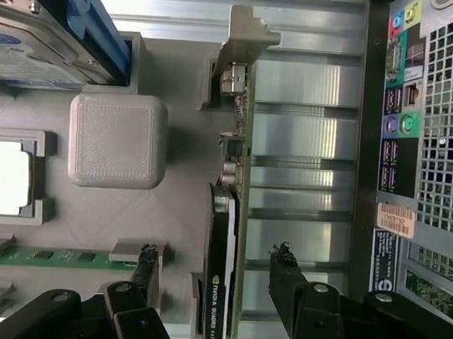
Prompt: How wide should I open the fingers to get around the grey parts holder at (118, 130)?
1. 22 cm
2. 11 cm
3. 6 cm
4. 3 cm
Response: 4

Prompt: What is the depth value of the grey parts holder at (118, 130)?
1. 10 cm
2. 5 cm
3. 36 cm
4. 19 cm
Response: 1

